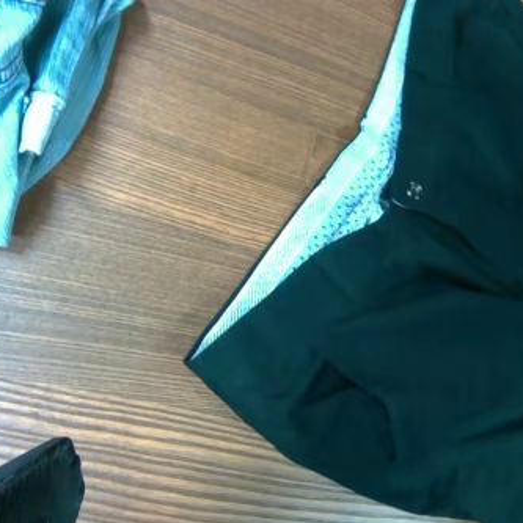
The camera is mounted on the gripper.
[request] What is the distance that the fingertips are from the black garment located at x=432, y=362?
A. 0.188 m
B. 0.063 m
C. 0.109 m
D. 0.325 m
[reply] D.
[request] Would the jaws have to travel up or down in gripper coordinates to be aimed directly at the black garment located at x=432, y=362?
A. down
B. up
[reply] A.
